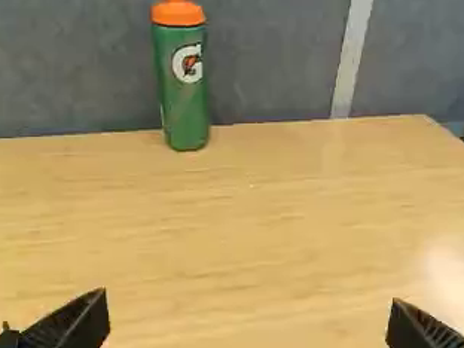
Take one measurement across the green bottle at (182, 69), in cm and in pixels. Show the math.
Physical span ≈ 6.5 cm
Edge pixels: (157, 71), (203, 69)
Apparent span = sqrt((203 - 157)^2 + (71 - 69)^2) = 46 px
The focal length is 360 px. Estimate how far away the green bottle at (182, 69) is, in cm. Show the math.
Depth = focal length * physical span / apparent span = 360 * 6.5 / 46 = 50.9 cm
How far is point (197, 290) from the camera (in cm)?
37.7
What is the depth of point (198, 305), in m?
0.364
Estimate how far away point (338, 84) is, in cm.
68.2
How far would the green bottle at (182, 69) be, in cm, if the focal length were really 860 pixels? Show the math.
Depth = focal length * physical span / apparent span = 860 * 6.5 / 46 = 121.5 cm
